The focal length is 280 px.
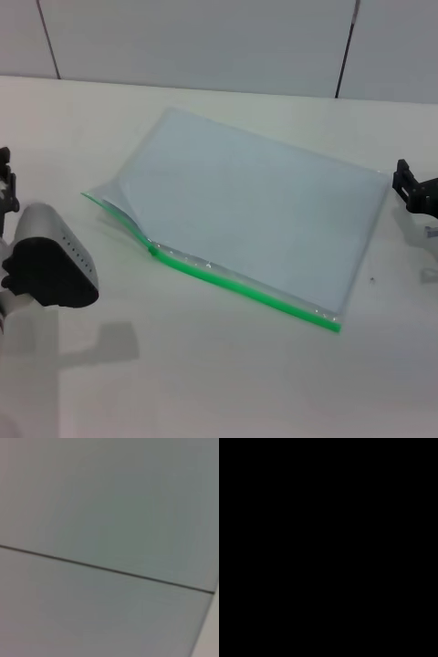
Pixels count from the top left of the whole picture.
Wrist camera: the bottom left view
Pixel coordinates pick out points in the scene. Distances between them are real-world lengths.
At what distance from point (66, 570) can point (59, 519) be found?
0.244ft

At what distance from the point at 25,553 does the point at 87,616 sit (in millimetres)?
130

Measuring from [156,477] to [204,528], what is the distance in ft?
0.322

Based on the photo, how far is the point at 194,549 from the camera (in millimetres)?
398

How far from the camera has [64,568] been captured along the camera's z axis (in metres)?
0.403

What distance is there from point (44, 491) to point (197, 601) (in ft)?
0.888

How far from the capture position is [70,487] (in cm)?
38.6

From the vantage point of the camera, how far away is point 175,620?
0.416 metres

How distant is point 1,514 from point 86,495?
0.403 feet

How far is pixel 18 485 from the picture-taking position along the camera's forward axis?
387 mm

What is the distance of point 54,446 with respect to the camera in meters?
0.380

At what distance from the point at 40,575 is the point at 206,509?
25.3 centimetres

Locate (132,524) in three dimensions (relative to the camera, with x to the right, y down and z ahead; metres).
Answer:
(0.033, -0.033, 0.393)

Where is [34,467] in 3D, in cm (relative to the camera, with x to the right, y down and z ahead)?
(-10.2, -10.9, 38.3)

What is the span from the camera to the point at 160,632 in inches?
16.54

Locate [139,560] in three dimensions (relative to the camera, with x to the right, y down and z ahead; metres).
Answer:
(0.043, 0.020, 0.402)

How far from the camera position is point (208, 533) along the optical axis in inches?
15.44

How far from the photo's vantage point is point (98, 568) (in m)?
0.407
